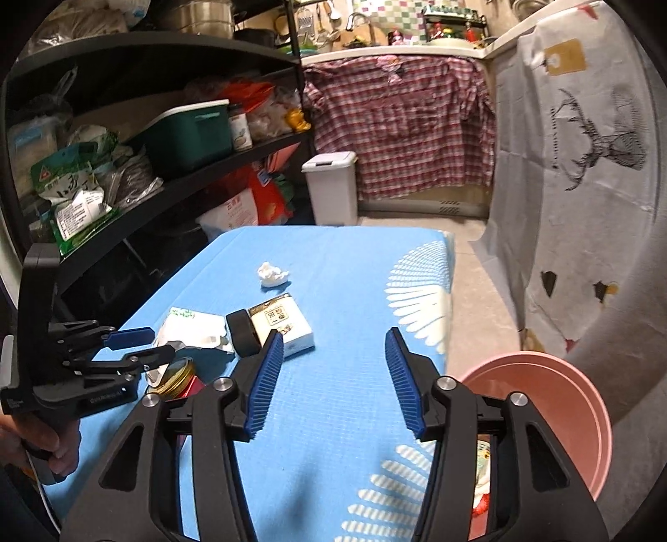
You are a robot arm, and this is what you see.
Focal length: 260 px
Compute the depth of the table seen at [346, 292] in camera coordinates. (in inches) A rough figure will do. 13
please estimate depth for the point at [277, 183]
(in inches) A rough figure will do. 39
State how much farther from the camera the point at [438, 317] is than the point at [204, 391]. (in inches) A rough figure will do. 8
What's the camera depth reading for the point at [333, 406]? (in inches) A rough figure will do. 8
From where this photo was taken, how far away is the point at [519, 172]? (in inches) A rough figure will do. 22
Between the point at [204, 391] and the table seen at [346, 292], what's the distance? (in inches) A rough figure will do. 11
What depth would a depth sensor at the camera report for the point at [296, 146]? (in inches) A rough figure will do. 40
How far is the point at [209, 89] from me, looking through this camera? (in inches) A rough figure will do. 23
